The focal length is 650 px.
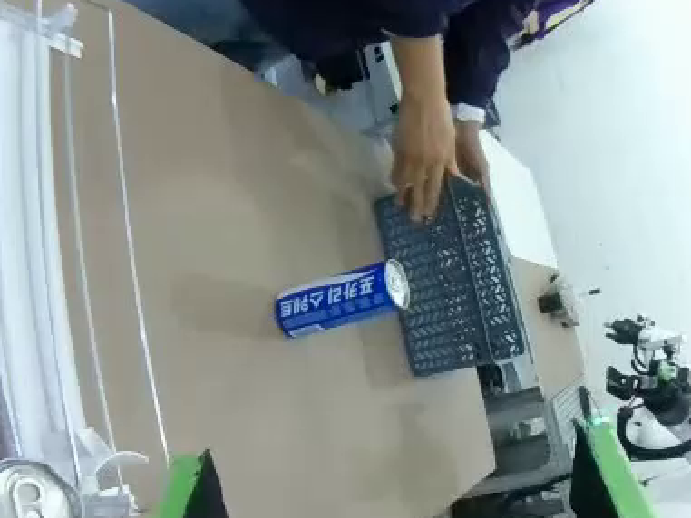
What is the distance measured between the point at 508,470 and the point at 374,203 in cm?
233.8

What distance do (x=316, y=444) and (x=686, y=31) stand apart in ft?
15.411

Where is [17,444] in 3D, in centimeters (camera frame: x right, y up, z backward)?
(-20.4, -11.3, -36.0)

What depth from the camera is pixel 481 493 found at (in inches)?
105.46

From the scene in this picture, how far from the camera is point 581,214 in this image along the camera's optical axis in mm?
4507

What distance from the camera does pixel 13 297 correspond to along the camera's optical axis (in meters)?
0.394

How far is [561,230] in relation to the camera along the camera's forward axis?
457.2 cm

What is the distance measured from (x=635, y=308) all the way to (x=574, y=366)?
64.02 inches

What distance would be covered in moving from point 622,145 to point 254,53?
4.113 meters

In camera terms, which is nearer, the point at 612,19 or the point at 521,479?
the point at 521,479

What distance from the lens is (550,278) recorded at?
304.4cm

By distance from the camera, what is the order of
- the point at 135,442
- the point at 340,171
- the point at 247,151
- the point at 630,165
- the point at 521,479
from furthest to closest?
the point at 630,165 → the point at 521,479 → the point at 340,171 → the point at 247,151 → the point at 135,442

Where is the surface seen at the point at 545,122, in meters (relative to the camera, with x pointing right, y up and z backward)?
(1.473, 1.026, -4.647)

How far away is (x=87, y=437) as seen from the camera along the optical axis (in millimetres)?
364

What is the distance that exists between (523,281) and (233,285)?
2.078 metres

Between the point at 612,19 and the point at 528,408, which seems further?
the point at 612,19

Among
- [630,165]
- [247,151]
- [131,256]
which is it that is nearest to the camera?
[131,256]

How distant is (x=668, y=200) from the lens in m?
4.225

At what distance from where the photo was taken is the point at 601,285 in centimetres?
442.6

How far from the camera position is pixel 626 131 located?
437.4 cm

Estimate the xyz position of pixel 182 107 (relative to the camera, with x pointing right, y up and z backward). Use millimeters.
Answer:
(-163, 150, -628)

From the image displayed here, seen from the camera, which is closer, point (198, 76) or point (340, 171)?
point (198, 76)

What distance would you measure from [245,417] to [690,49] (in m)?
4.726
